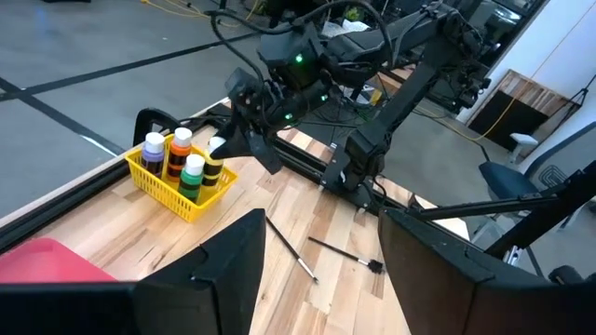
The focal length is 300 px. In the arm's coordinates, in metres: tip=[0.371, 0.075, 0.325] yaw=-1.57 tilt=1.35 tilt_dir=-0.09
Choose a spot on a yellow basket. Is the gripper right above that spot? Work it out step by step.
Yellow basket: pixel (162, 189)
Going straight down, the gripper lands: below the picture
Gap right in the picture ≈ -0.134 m
Gap up in the picture ≈ 0.293 m
Picture right, in the arm's axes = (cos(yaw), sin(yaw)) = (cos(-1.57), sin(-1.57)) = (0.001, -1.000)
Picture up, in the arm's axes = (-sin(yaw), cos(yaw)) = (1.000, 0.001)
Move = gap right · picture right + gap up · picture up = -0.134 · (0.001, -1.000) + 0.293 · (1.000, 0.001) = (0.293, 0.134) m
Goal = tip + move = (0.371, 0.075) + (0.293, 0.134) = (0.664, 0.209) m
Length of the move = √(0.293² + 0.134²) = 0.322 m
Lined up (within 0.02 m)? 0.322 ≥ 0.02, so no
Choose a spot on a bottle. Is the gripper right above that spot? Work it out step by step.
Bottle: pixel (182, 134)
Going straight down, the gripper lands: below the picture
Gap right in the picture ≈ -0.135 m
Gap up in the picture ≈ 0.366 m
Picture right, in the arm's axes = (cos(yaw), sin(yaw)) = (cos(-1.57), sin(-1.57)) = (0.001, -1.000)
Picture up, in the arm's axes = (-sin(yaw), cos(yaw)) = (1.000, 0.001)
Move = gap right · picture right + gap up · picture up = -0.135 · (0.001, -1.000) + 0.366 · (1.000, 0.001) = (0.366, 0.135) m
Goal = tip + move = (0.371, 0.075) + (0.366, 0.135) = (0.737, 0.210) m
Length of the move = √(0.366² + 0.135²) = 0.390 m
Lined up (within 0.02 m)? 0.390 ≥ 0.02, so no
